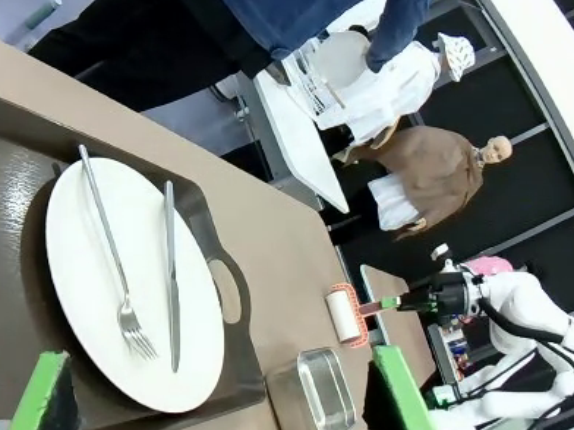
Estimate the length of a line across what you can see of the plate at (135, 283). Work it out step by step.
True size ≈ 24.8 cm
Edges: (78, 163), (190, 409)
Size in pixels = sqrt((190 - 78)^2 + (409 - 163)^2) = 270 px
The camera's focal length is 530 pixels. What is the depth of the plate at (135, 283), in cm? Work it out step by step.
Depth = focal length * true size / size in pixels = 530 * 24.8 / 270 = 48.7 cm
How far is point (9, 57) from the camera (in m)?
0.485
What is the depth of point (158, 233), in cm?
56.5
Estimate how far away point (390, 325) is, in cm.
220.0
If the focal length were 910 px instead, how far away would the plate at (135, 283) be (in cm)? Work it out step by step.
Depth = focal length * true size / size in pixels = 910 * 24.8 / 270 = 83.6 cm
